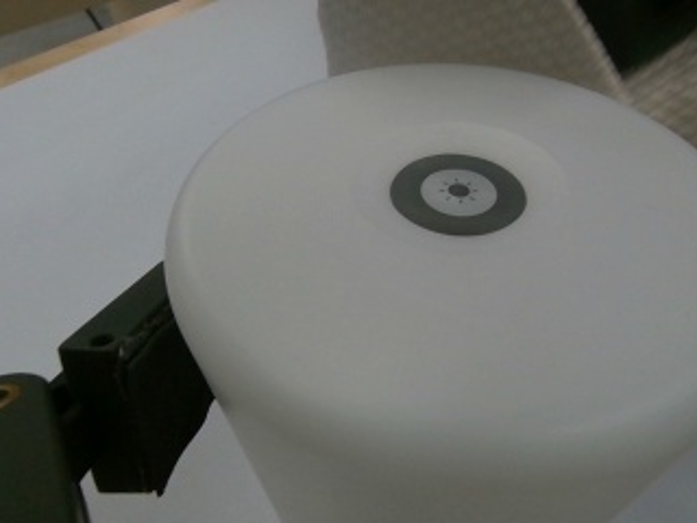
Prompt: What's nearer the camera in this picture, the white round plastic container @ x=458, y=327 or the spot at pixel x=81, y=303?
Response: the white round plastic container @ x=458, y=327

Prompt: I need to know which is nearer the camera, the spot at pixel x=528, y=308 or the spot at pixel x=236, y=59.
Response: the spot at pixel x=528, y=308

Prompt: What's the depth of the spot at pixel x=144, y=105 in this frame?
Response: approx. 342 mm

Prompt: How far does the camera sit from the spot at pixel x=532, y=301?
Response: approx. 47 mm

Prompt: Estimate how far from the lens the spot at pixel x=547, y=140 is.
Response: approx. 69 mm

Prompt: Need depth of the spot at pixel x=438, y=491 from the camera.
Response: approx. 42 mm

